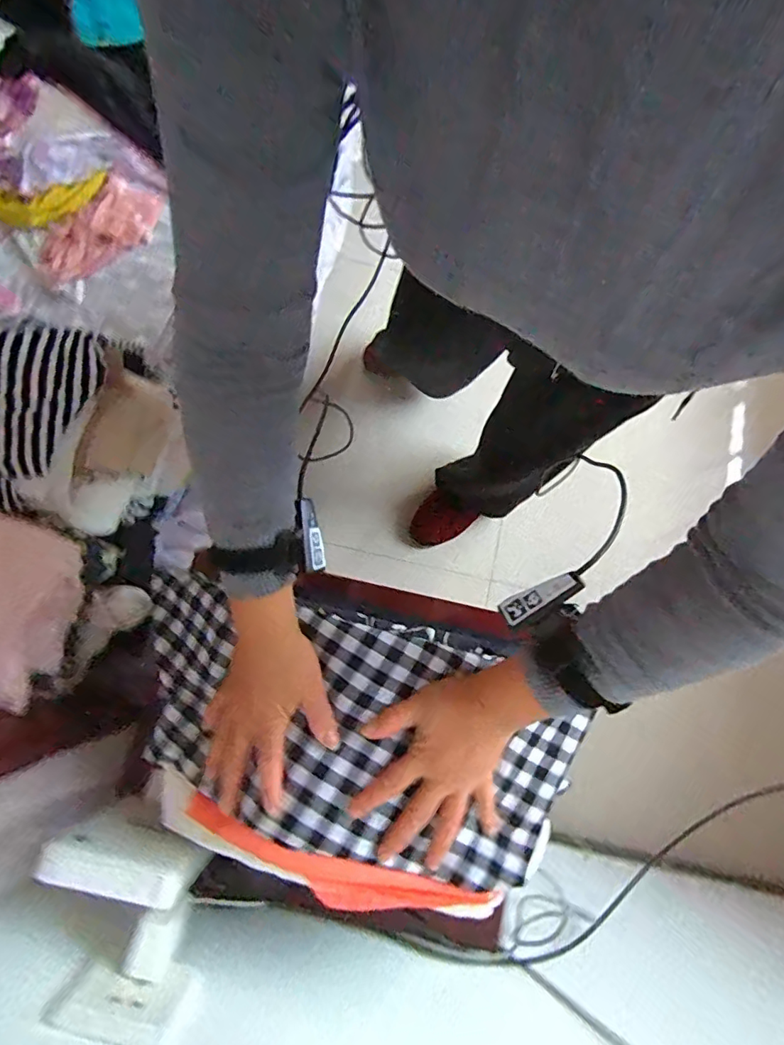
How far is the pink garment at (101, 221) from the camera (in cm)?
85.3
